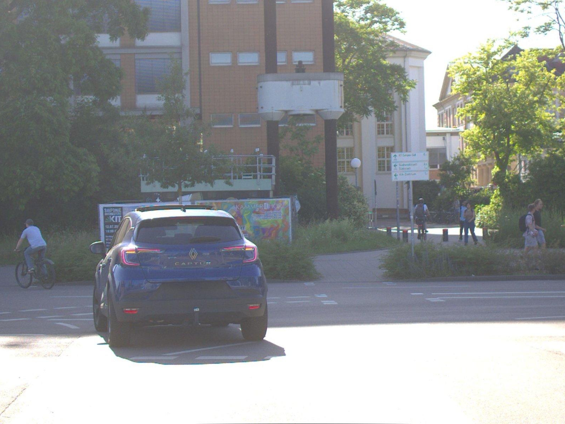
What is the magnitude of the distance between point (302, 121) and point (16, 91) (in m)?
17.3

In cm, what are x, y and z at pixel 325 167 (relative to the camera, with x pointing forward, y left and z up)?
(6014, -215, 221)

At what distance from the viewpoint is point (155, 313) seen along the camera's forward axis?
508 inches

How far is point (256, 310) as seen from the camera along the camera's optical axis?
13.1 m

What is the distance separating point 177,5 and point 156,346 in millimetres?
59389

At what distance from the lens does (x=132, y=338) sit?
13151 millimetres

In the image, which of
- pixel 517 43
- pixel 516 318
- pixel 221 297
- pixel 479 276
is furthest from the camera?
pixel 517 43

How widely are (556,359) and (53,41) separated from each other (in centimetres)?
3753

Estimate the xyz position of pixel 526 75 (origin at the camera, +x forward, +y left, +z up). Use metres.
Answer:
(71.04, -14.35, 7.99)

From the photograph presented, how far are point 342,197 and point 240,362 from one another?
3850 centimetres

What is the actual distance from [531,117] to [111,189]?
27.0 meters

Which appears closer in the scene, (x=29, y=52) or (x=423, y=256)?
(x=423, y=256)

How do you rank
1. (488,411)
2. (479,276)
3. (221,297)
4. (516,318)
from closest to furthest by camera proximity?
(488,411)
(221,297)
(516,318)
(479,276)

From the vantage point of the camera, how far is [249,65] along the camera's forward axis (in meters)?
71.3

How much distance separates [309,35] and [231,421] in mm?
64098

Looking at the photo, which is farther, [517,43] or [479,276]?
[517,43]

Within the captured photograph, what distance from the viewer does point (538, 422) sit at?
8.24 m

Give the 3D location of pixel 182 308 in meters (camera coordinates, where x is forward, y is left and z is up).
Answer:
(12.89, 1.07, -1.03)

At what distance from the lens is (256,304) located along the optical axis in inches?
514

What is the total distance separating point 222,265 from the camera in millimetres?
13052

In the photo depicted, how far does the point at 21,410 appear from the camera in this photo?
361 inches

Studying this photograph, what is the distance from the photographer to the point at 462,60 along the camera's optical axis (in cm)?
7012

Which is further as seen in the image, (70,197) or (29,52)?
(70,197)
